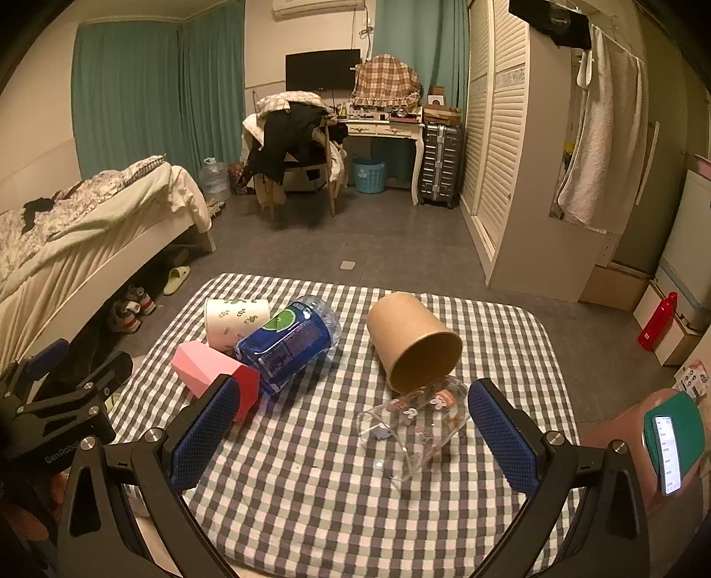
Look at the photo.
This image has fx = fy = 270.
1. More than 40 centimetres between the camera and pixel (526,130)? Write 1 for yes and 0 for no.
1
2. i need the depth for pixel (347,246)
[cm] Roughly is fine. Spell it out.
one hundred sixty-two centimetres
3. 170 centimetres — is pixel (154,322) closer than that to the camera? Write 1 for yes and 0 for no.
1
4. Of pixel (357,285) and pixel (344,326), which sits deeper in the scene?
pixel (357,285)
